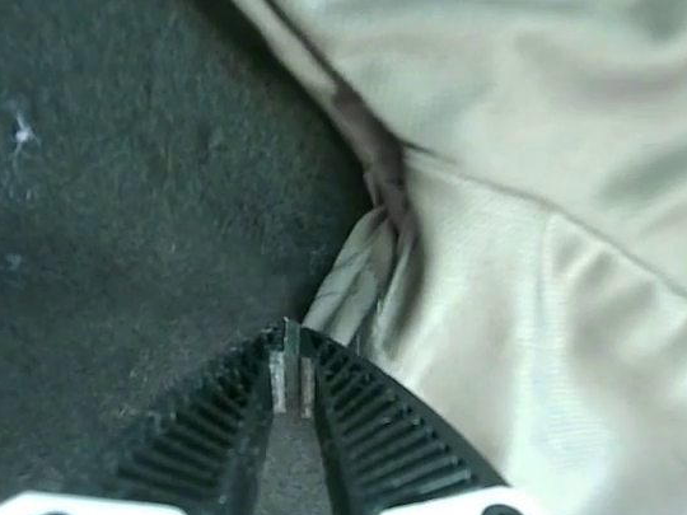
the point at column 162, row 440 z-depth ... 9 centimetres
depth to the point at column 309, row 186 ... 13 centimetres
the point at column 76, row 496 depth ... 8 centimetres
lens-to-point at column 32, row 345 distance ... 14 centimetres
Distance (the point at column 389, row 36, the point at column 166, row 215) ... 6 centimetres
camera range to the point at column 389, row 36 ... 12 centimetres
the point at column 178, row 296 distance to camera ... 14 centimetres
